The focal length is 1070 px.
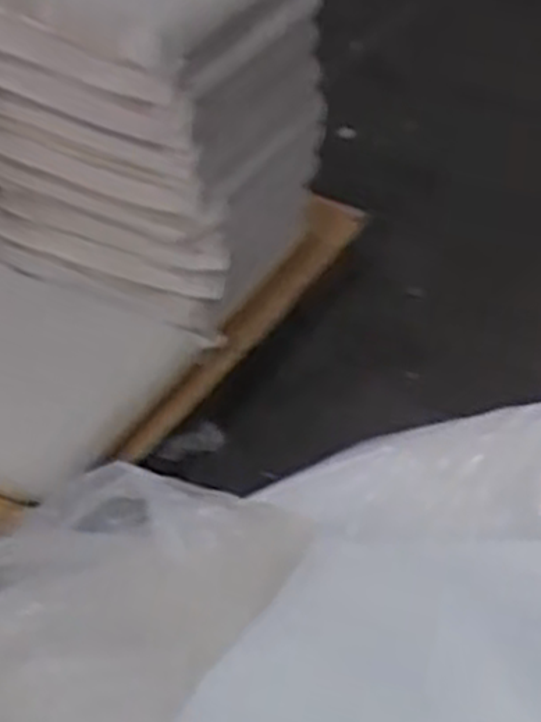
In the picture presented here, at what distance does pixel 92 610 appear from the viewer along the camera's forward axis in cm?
101.0

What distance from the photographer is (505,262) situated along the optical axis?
6.966ft

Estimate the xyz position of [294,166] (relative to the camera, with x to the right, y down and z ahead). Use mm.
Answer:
(46, -346, 1947)

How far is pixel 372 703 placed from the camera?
3.277 ft

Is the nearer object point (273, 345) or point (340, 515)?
point (340, 515)

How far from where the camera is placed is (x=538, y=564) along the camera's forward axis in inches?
44.34

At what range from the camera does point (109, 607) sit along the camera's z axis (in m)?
1.010

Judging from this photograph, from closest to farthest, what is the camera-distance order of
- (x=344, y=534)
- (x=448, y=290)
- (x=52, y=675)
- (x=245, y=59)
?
(x=52, y=675) < (x=344, y=534) < (x=245, y=59) < (x=448, y=290)

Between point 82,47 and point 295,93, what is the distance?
34.2cm

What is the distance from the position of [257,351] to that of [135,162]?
39.4 cm

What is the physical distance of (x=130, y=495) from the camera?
1.120 metres

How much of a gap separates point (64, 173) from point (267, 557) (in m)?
0.913

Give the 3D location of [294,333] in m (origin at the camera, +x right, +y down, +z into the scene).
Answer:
(0.045, -0.048, 1.910)

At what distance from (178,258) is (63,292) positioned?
0.809 feet

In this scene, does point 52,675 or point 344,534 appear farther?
point 344,534

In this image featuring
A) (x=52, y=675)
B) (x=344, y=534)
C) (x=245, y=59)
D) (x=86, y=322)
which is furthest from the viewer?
(x=86, y=322)

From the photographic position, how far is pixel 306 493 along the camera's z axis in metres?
1.224

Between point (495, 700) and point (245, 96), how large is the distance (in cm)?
103.2

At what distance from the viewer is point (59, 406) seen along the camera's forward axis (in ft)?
6.136

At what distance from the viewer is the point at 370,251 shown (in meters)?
2.206

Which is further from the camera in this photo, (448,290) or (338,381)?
(448,290)

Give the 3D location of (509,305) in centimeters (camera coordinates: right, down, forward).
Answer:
(48.4, -11.2, 212.8)

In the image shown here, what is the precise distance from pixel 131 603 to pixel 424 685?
29.5 centimetres
